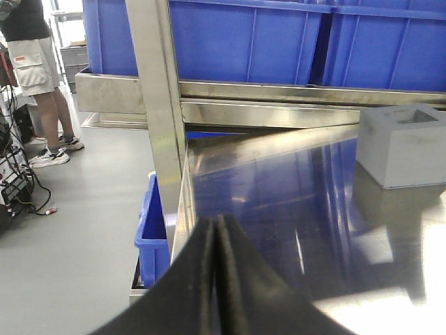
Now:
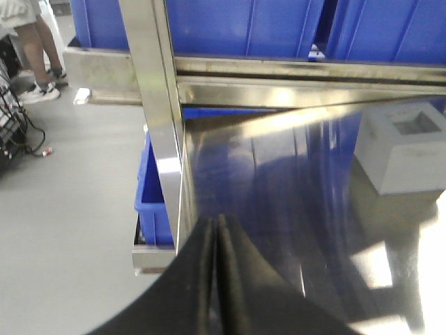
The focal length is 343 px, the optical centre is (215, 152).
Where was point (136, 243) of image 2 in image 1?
[134, 288]
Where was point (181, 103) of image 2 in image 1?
[185, 122]
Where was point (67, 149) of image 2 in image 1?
[72, 208]
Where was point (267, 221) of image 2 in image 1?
[269, 211]
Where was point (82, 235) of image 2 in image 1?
[78, 294]
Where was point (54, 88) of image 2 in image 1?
[64, 153]
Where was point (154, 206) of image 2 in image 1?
[155, 241]
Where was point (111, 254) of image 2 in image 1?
[107, 314]
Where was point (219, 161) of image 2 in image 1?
[220, 168]
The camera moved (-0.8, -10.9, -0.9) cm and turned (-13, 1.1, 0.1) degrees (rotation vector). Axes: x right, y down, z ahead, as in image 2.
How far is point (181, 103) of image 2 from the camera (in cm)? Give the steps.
Match in image 1: (185, 122)
Lens distortion: small
Corrected for the turn = (185, 122) rotated by (13, -1.1, -0.1) degrees = (177, 40)
Shift in y = 40 - 103 = -63 px
Pixels from centre = 40 - 152 = -112 px
Depth = (focal length · move down - pixels from centre · move ahead) / shift = (343 · (-10.9) - (-112) · (-0.9)) / (-63) = (-3738.7 - 100.8) / (-63) = -3839.5 / (-63) = 60.9 cm
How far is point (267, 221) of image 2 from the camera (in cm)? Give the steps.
Match in image 1: (269, 211)
Lens distortion: small
Corrected for the turn = (269, 211) rotated by (13, -1.1, -0.1) degrees = (262, 132)
Shift in y = 132 - 221 = -89 px
Pixels from centre = 132 - 152 = -20 px
Depth = (focal length · move down - pixels from centre · move ahead) / shift = (343 · (-10.9) - (-20) · (-0.9)) / (-89) = (-3738.7 - 18) / (-89) = -3756.7 / (-89) = 42.2 cm
